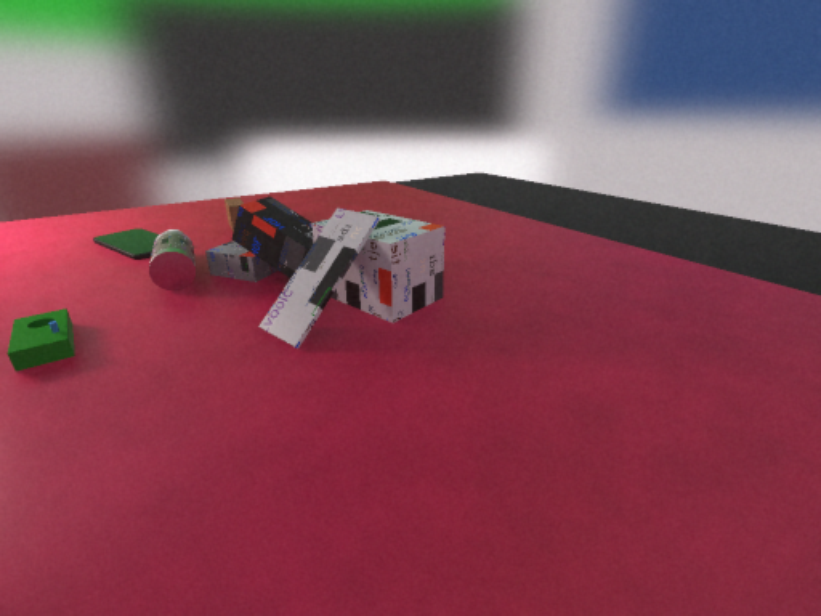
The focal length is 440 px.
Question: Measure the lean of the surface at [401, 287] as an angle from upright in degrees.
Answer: 0

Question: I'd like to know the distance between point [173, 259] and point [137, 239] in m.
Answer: 0.23

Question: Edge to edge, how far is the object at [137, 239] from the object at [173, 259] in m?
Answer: 0.02

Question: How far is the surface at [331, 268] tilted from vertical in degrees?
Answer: 48

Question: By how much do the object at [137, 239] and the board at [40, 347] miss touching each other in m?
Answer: 0.19

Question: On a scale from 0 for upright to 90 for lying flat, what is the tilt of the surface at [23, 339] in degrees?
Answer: 90

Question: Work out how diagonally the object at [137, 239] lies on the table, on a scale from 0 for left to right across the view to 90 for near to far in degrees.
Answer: 37

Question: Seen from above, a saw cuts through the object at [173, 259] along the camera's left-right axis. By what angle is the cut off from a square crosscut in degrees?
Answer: 25

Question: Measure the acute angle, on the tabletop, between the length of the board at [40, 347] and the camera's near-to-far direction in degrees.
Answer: 36

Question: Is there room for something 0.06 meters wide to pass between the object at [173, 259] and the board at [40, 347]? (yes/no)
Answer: yes

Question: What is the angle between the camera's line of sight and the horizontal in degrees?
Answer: 25

